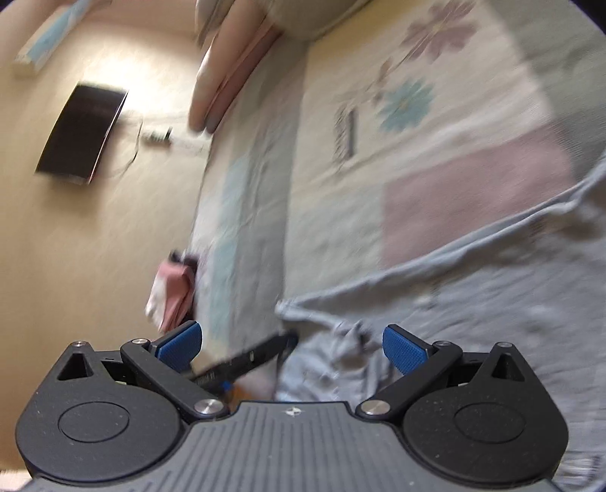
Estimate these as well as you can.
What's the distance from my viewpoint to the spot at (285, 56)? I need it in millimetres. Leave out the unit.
561

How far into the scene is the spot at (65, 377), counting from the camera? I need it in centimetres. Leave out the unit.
6.1

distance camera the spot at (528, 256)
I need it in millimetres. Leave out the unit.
121

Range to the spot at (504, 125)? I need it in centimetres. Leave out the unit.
14.2

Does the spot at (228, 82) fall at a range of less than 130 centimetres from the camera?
yes

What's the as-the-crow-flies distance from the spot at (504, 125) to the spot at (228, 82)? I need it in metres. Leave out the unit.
1.010

